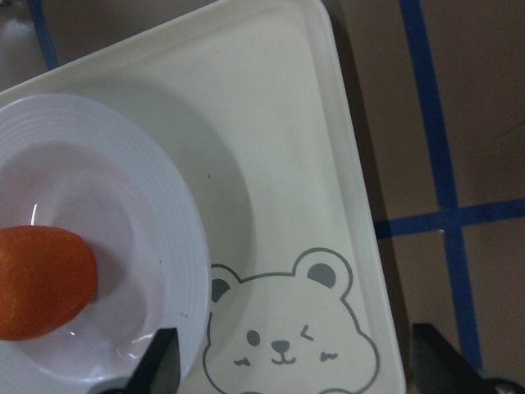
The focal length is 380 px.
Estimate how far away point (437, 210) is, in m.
0.20
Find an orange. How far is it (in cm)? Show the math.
Location: (47, 264)
Edge pixels: (48, 226), (48, 332)
Size in the image = 332 − 226 = 106 px
Physical size ≈ 6.7 cm
Distance = focal length × physical size / size in the image = 380 × 6.7 / 106 = 24.0 cm
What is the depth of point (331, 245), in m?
0.22
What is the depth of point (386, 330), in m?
0.21
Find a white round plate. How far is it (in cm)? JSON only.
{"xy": [83, 172], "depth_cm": 26.7}
